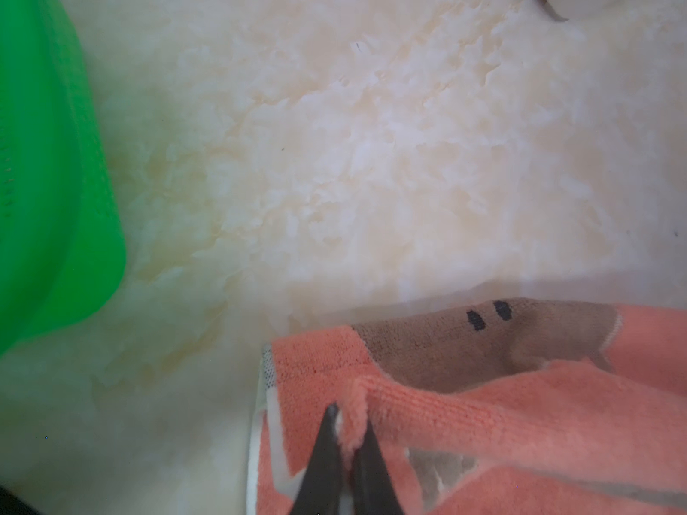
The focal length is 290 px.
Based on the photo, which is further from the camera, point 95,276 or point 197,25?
point 197,25

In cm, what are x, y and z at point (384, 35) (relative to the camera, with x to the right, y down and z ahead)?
(3.2, -16.3, 22.6)

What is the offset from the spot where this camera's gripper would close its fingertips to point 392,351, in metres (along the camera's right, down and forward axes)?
(0.026, -0.004, 0.059)

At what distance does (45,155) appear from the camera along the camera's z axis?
86 millimetres

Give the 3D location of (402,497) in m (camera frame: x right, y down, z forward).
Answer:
(0.020, 0.077, 0.099)

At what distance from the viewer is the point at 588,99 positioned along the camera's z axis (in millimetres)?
231

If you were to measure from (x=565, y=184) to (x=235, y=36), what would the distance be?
265mm

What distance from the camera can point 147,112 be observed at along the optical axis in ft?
0.640

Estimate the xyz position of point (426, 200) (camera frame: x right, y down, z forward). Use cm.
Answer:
(5.8, -3.7, 20.0)

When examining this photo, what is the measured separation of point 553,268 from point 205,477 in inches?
9.70

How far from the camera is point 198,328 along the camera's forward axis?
17.0cm

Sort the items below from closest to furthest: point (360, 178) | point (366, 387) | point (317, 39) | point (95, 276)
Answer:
1. point (366, 387)
2. point (95, 276)
3. point (360, 178)
4. point (317, 39)

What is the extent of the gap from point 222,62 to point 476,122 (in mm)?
192

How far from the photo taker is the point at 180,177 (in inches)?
7.40

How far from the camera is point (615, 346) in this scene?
0.525 ft

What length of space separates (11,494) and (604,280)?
14.47 inches

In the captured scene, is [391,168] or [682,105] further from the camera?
[682,105]

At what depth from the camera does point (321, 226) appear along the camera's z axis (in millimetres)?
190

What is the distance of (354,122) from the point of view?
0.208m

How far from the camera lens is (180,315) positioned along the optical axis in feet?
0.561

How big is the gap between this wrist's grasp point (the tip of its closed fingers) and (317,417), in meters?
0.026

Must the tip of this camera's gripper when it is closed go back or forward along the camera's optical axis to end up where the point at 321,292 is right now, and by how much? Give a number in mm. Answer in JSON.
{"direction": "forward", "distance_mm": 87}

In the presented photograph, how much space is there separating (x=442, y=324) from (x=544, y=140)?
164mm

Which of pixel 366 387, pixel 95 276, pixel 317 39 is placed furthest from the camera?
pixel 317 39

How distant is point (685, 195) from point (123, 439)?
411 mm

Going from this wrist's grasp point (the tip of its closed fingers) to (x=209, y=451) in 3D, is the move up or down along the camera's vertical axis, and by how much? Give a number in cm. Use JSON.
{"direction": "down", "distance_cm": 4.8}
